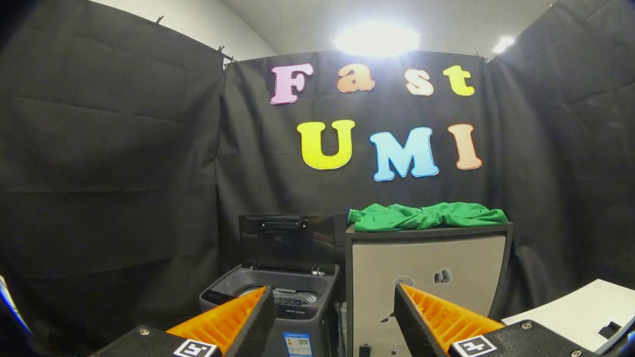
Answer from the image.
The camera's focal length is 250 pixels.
* **depth to the washing machine at pixel (292, 344):** 0.53 meters
* **Euclidean distance the green clothes at pixel (428, 215) to the washing machine at pixel (292, 344):** 0.52 meters
* **the green clothes at pixel (428, 215) range from camera:** 0.50 meters
* **direct distance the surface at (365, 158)–the pale cabinet at pixel (475, 279):** 1.01 meters
* **the pale cabinet at pixel (475, 279) range from camera:** 0.45 meters
* **distance camera to the surface at (140, 220):** 0.81 meters
